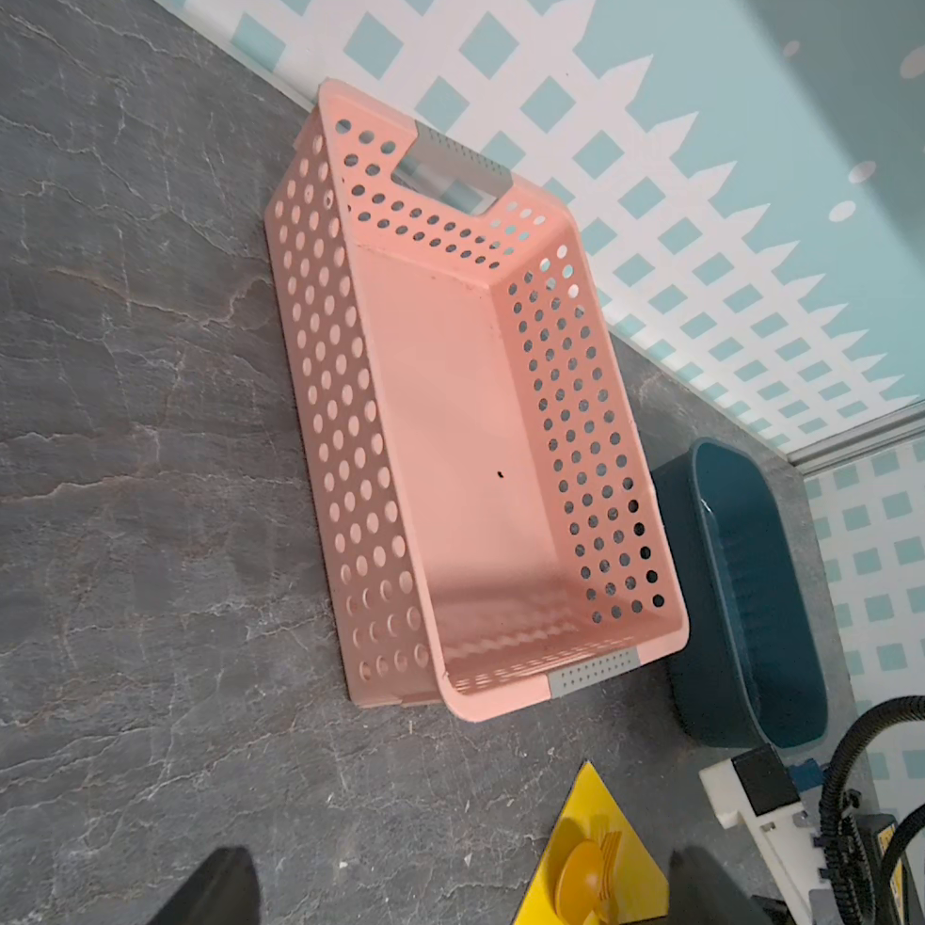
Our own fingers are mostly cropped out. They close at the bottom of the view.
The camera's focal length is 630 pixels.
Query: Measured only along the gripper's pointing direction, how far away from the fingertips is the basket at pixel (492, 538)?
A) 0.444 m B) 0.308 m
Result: B)
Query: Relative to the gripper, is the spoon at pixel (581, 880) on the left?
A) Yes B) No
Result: B)
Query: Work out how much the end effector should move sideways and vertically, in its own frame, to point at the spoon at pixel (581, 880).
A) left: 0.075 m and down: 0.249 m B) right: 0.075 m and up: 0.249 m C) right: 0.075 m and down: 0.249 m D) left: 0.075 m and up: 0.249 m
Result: C)
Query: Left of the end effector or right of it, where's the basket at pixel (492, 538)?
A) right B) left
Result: A)
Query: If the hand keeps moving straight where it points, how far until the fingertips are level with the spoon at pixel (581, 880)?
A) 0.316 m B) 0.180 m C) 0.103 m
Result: B)
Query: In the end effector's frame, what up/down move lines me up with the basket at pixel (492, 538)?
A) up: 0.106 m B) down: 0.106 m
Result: B)
